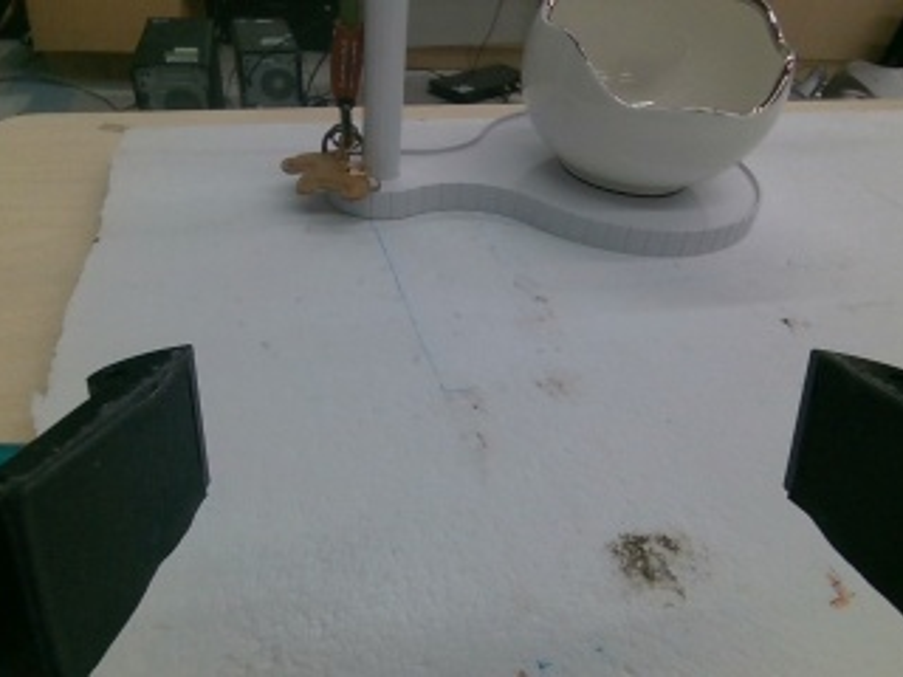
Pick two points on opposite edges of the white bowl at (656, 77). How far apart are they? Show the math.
True span ≈ 12.4 cm
Edge pixels: (526, 97), (785, 97)
Apparent span = 785 − 526 = 259 px
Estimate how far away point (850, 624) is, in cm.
17.2
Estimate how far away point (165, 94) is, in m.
1.351
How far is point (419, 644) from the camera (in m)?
0.158
